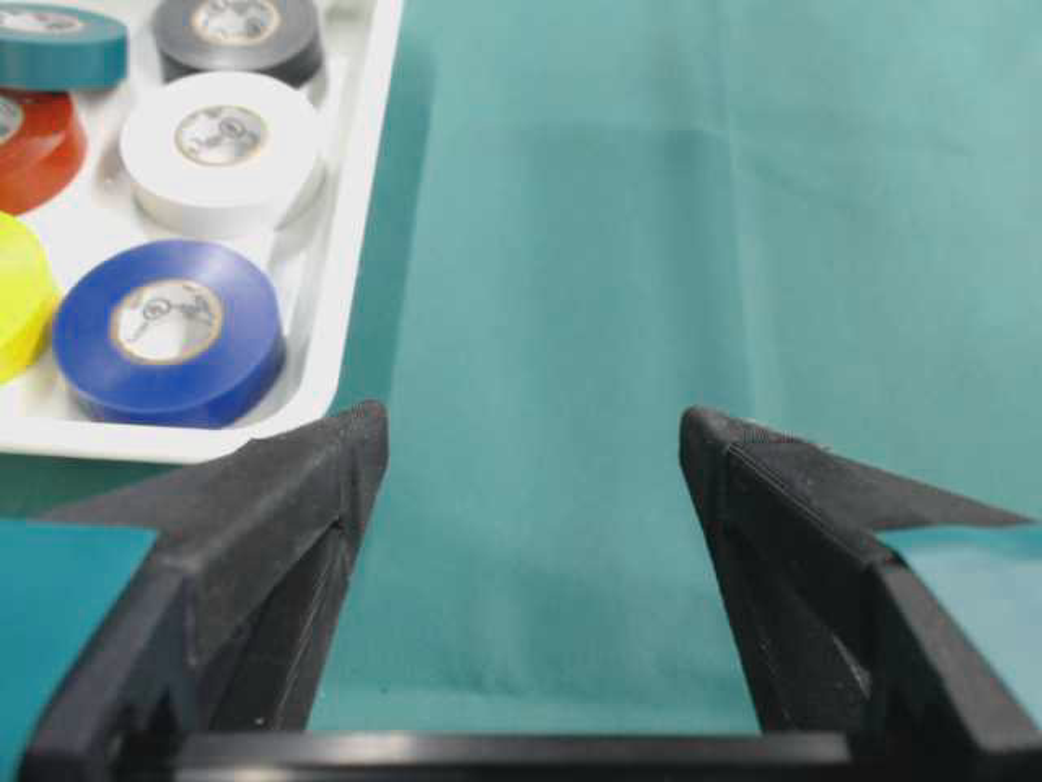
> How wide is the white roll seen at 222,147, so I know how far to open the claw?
I'd put it at 74 millimetres.
